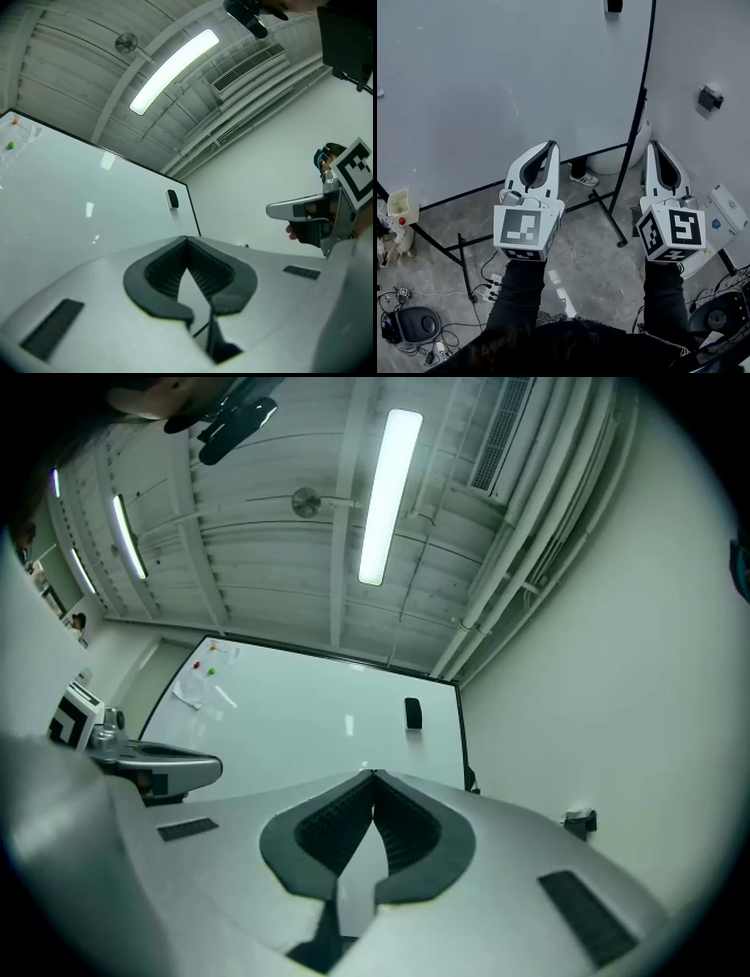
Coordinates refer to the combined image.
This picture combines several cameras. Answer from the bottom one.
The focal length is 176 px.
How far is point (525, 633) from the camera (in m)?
1.260
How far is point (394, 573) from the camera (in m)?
1.472
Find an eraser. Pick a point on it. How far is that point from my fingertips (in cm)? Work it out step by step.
Where the fingertips would meet: pixel (364, 765), depth ≈ 10.7 cm
Eraser: pixel (413, 712), depth ≈ 58.5 cm
Ahead = object depth - fingertip depth = 58.5 - 10.7 = 47.8 cm
Right of the fingertips ≈ 13.7 cm
Down from the fingertips ≈ 5.3 cm
Distance = √(ahead² + right² + down²) = √(47.8² + 13.7² + 5.3²) = 50.0 cm
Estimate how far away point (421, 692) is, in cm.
68.4
